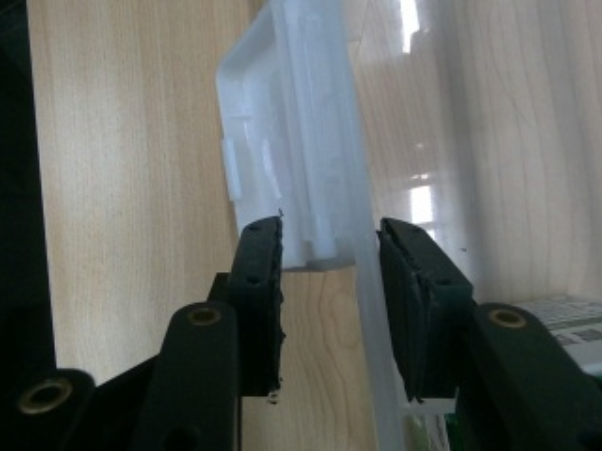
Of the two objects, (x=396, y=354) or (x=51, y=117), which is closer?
(x=396, y=354)

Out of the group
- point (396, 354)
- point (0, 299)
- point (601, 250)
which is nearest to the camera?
point (396, 354)

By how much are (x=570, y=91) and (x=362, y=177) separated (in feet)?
0.480

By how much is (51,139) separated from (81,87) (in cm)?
2.8

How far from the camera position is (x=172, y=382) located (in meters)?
0.056

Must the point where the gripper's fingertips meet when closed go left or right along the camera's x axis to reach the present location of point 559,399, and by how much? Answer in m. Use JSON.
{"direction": "right", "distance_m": 0.027}

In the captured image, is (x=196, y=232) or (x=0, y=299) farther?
(x=0, y=299)

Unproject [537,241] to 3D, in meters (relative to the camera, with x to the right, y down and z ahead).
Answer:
(0.099, 0.007, 0.173)

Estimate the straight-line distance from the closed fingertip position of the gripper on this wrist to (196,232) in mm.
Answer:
87

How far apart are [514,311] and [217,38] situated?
167mm

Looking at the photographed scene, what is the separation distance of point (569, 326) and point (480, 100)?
0.332ft

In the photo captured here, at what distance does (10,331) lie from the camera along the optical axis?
8.01 inches

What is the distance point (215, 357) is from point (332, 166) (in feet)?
0.139

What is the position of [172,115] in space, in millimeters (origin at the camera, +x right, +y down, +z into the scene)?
(-58, -50, 183)

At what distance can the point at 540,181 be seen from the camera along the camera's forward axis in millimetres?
174

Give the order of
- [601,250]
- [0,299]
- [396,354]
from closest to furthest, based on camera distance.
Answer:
[396,354], [601,250], [0,299]

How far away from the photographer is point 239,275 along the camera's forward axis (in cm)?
7.9

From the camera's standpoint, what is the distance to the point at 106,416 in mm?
61

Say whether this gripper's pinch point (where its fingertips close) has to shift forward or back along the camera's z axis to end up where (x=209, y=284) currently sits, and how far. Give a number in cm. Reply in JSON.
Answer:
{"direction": "forward", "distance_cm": 6.7}

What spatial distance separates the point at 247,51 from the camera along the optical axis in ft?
0.346

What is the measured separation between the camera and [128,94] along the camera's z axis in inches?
7.26

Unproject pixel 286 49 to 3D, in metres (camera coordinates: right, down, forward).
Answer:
(-0.003, -0.036, 0.084)

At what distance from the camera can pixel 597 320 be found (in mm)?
123

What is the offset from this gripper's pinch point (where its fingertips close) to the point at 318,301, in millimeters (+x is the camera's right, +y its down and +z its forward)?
(1, 26, 64)

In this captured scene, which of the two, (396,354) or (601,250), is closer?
(396,354)

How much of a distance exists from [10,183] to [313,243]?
20.3 centimetres

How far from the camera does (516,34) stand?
0.177 metres
